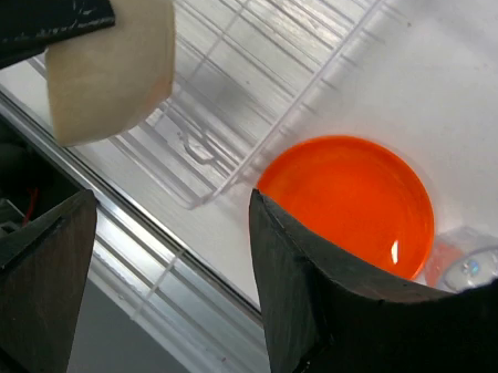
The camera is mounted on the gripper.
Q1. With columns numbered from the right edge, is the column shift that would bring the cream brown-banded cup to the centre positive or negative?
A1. negative

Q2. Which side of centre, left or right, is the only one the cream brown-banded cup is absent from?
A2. right

